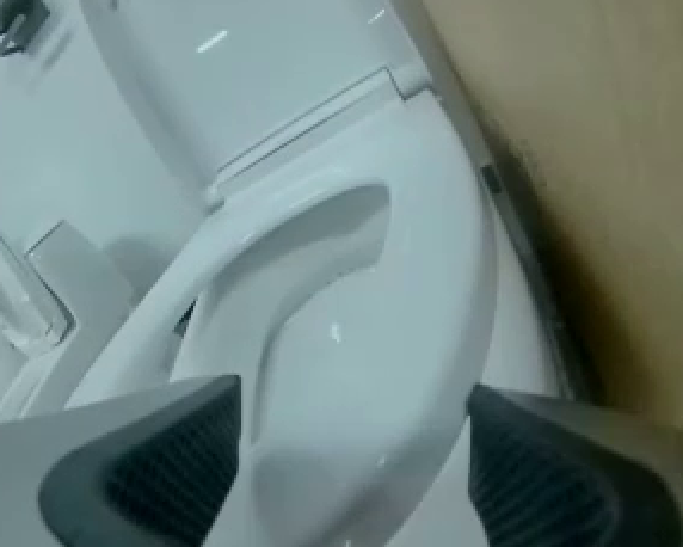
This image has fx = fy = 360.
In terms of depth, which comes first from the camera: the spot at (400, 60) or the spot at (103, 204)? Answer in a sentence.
Weighing the spot at (400, 60) against the spot at (103, 204) for camera distance, the nearer is the spot at (400, 60).
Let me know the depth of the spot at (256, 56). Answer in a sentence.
The camera depth at the spot at (256, 56) is 420 mm.
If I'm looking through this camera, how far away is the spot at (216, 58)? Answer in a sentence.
The image puts the spot at (216, 58) at a depth of 426 mm.
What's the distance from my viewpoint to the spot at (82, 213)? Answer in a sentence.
From the lens, the spot at (82, 213) is about 1002 mm away.
